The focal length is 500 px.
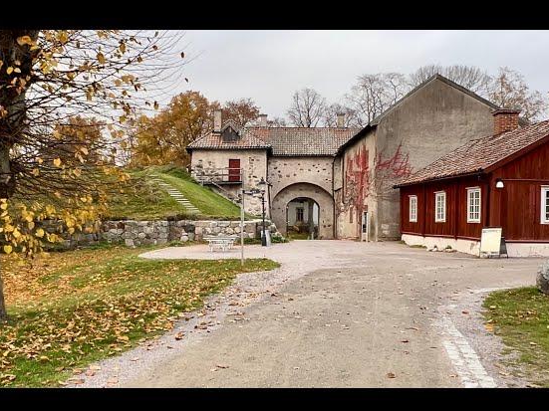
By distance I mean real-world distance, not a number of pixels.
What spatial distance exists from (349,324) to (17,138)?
5.53 m

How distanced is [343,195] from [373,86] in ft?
54.9

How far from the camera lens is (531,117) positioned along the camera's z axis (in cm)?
3911

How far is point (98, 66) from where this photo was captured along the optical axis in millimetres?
6498

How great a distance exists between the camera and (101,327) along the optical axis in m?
7.65

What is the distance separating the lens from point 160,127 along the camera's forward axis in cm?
4314

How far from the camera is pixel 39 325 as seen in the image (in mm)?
7850

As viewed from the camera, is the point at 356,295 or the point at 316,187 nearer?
the point at 356,295

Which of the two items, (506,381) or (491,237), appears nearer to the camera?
(506,381)

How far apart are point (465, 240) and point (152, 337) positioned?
16.5m

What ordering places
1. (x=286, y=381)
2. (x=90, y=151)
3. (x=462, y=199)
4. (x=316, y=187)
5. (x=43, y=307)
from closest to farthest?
(x=286, y=381)
(x=90, y=151)
(x=43, y=307)
(x=462, y=199)
(x=316, y=187)

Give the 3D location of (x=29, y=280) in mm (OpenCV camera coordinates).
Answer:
(-7555, 2303, 15264)

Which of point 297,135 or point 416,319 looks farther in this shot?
point 297,135

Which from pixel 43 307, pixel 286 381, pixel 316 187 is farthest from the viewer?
pixel 316 187

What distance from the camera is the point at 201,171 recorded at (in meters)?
40.2

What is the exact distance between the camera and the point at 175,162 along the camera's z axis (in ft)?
150

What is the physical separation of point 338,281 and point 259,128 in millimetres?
33151

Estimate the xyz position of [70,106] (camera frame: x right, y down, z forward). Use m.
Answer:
(-2.89, -1.39, 7.02)

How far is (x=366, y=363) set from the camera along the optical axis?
5.72 m

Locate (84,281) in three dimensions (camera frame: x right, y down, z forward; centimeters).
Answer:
(-538, 214, 1404)

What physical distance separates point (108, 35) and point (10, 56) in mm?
1453

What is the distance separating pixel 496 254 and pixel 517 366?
44.1ft

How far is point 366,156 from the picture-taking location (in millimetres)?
30606
